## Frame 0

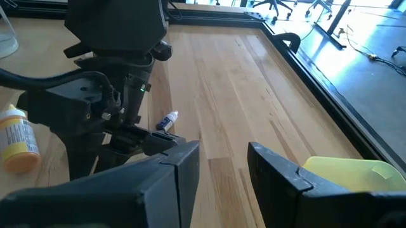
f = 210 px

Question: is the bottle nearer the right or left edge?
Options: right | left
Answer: left

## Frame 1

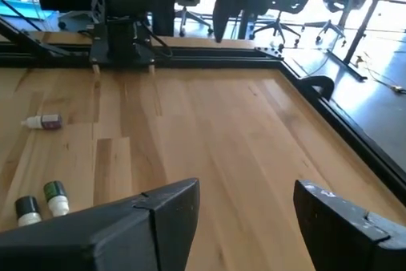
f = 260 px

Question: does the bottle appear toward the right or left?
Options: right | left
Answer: left

